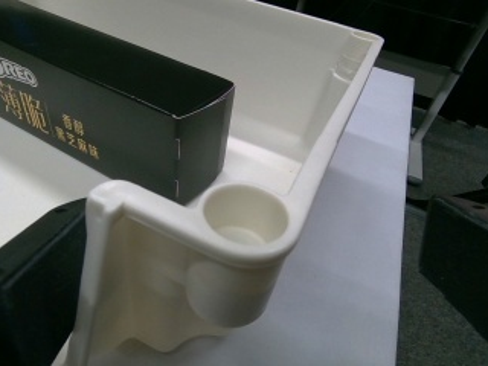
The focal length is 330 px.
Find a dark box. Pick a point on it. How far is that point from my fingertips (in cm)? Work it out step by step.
Where the fingertips would meet: pixel (260, 202), depth ≈ 11.2 cm
Dark box: pixel (128, 109), depth ≈ 14.2 cm
Ahead = object depth − fingertip depth = 14.2 − 11.2 = 3.0 cm
Right of the fingertips ≈ -5.4 cm
Down from the fingertips ≈ -3.8 cm
Distance = √(ahead² + right² + down²) = √(3.0² + (-5.4)² + (-3.8)²) = 7.3 cm
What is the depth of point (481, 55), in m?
1.971
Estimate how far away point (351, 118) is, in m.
0.298
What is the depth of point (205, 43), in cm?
23.6
